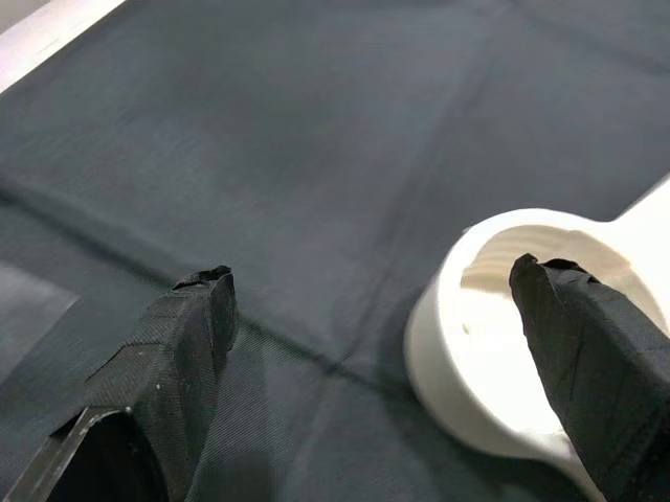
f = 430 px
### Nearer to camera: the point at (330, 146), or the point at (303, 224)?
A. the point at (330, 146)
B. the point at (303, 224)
B

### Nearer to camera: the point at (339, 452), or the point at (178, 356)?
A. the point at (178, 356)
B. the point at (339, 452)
A

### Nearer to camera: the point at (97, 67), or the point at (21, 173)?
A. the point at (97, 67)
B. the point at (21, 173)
B

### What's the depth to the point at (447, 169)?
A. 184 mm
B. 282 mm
A

